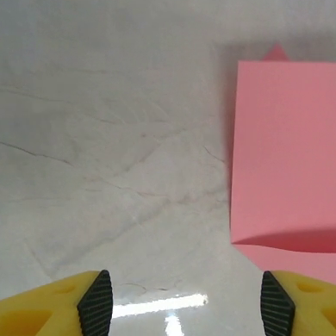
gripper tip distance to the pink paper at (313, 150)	0.14 meters
